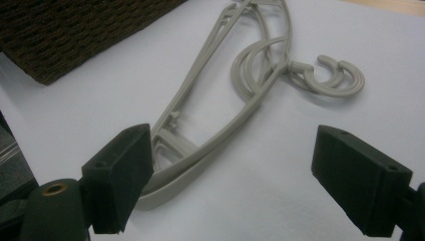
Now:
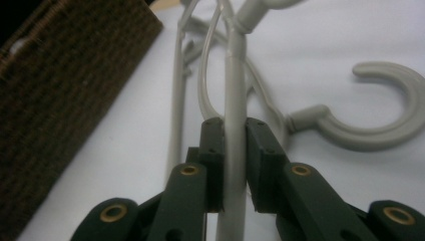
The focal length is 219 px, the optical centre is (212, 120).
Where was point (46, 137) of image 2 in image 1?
[100, 21]
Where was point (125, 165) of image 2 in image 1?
[157, 62]
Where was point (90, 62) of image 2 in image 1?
out of view
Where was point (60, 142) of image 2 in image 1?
[107, 30]
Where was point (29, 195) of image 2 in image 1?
[71, 56]
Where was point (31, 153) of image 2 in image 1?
[86, 27]
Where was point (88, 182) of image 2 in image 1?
[122, 65]
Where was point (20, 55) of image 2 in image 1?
out of view
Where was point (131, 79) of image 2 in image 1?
[170, 13]
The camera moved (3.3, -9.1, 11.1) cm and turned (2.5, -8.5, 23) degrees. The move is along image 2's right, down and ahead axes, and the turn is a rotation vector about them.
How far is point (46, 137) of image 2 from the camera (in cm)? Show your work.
Match in image 1: (100, 21)
Lens distortion: small
With the camera's turn undone = (100, 21) rotated by (-2.5, 8.5, -23) degrees = (114, 79)
Parallax in x = 114 − 46 = 68 px
Pixels from centre = 114 − 212 = -98 px
Depth = (focal length × move right − pixels from centre × move ahead) ÷ parallax = (219 × 3.3 − (-98) × 11.1) ÷ 68 = (722.7 − (-1087.8)) ÷ 68 = 1810.5 ÷ 68 = 26.6 cm
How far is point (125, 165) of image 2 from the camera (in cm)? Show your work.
Match in image 1: (157, 62)
Lens distortion: small
With the camera's turn undone = (157, 62) rotated by (-2.5, 8.5, -23) degrees = (175, 92)
Parallax in y = 92 − 165 = -73 px
Pixels from centre = 92 − 120 = -28 px
Depth = (focal length × move down − pixels from centre × move ahead) ÷ parallax = (219 × (-9.1) − (-28) × 11.1) ÷ (-73) = (-1992.9 − (-310.8)) ÷ (-73) = -1682.1 ÷ (-73) = 23.0 cm
